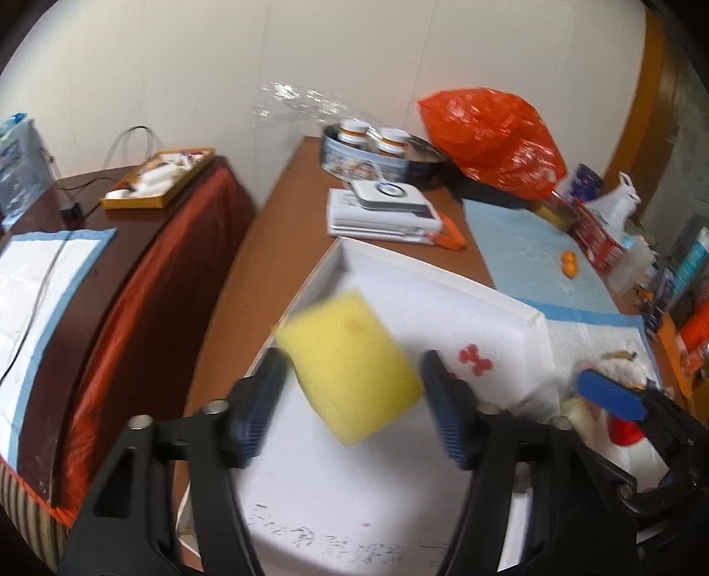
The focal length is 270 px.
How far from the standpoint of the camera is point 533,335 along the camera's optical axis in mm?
260

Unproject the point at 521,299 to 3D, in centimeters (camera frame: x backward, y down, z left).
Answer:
(-33.3, 1.3, -24.2)

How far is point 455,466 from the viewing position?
174mm

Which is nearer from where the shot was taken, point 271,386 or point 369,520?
point 271,386

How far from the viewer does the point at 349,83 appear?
0.534m

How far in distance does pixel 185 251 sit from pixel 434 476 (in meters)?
0.544

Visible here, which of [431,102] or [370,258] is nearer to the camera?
[370,258]

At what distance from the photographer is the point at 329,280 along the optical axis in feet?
0.948

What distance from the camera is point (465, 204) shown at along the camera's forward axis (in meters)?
0.472

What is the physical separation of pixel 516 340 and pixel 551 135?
29.06 inches

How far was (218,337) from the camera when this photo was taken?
0.719ft

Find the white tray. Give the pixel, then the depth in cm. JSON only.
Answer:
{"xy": [527, 312], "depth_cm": 26.5}

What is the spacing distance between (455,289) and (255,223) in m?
0.261

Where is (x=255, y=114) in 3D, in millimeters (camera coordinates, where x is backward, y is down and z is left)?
(-520, -416, 227)

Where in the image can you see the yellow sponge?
(349, 367)

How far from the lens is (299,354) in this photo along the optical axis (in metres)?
0.110

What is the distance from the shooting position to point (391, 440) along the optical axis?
0.612ft

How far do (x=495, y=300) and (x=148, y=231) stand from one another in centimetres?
57.3

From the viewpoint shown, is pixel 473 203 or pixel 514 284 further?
pixel 473 203
